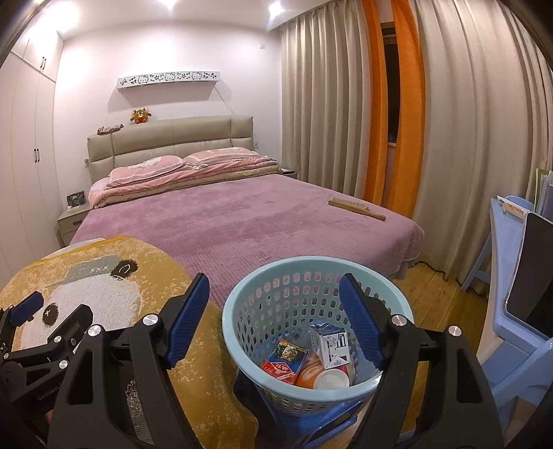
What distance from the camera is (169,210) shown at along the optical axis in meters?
1.11

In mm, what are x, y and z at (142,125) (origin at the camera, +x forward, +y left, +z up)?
(1680, 1355, 1007)

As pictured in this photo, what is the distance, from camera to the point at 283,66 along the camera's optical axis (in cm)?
224.5

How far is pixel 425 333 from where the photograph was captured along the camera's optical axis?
6.8 centimetres

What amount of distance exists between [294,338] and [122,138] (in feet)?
7.29

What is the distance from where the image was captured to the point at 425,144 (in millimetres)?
1259

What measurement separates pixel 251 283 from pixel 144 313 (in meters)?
0.17

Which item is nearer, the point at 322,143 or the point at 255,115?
the point at 322,143

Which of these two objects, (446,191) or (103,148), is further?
(103,148)

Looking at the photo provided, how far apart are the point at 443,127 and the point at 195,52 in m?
2.59

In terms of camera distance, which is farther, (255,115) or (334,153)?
(255,115)

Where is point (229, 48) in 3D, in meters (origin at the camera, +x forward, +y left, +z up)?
(1.915, 0.582, 2.180)

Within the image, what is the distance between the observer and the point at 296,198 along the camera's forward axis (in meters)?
1.28

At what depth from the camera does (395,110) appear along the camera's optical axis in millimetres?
1405

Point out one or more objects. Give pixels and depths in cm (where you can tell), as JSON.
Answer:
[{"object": "white carton", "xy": [330, 344], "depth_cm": 25.4}, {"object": "red carton", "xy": [284, 357], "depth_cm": 31.2}, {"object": "blue table", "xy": [507, 235]}, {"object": "light blue perforated basket", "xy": [262, 293], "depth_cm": 35.3}, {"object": "wooden brush", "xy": [355, 209], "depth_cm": 107.5}, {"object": "purple bed", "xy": [241, 221], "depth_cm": 96.0}]

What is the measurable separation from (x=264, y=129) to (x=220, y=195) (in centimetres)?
165.2

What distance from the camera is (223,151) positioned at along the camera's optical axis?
1824 millimetres

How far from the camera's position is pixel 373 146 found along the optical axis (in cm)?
164.8
